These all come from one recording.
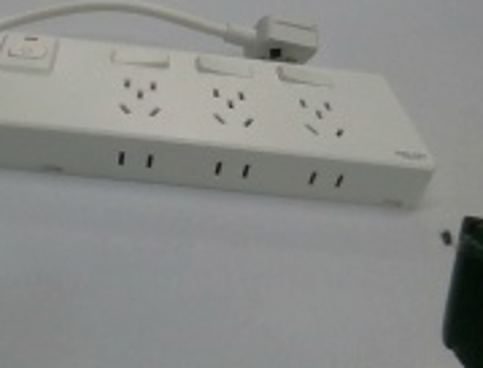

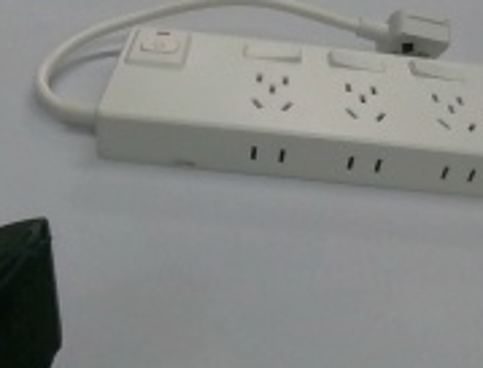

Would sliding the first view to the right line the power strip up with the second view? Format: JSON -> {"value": "yes"}
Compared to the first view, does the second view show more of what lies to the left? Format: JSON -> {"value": "yes"}
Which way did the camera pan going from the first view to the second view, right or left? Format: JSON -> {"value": "left"}
